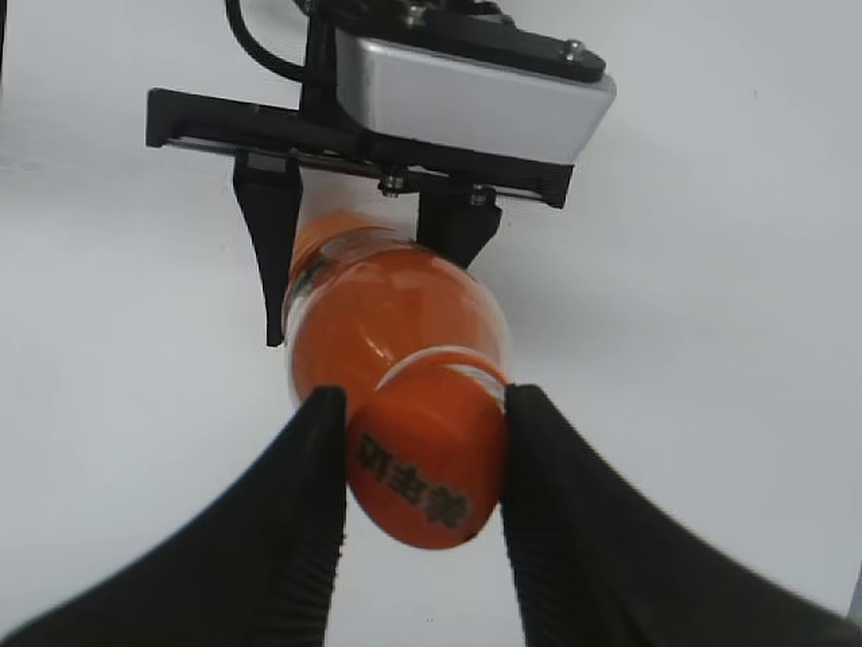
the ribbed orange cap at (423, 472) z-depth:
103 millimeters.
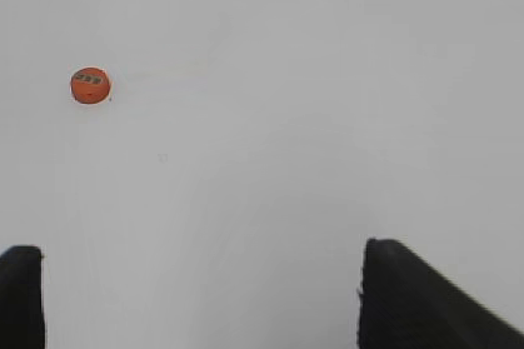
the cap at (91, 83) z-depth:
472 millimeters.
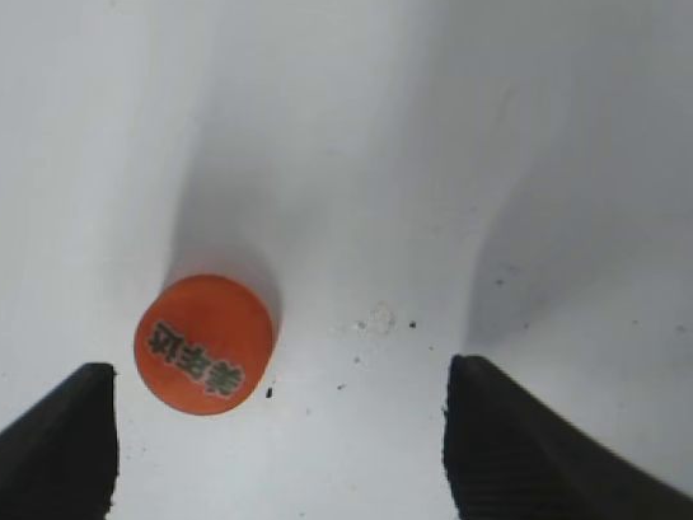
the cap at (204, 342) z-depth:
121 millimeters.
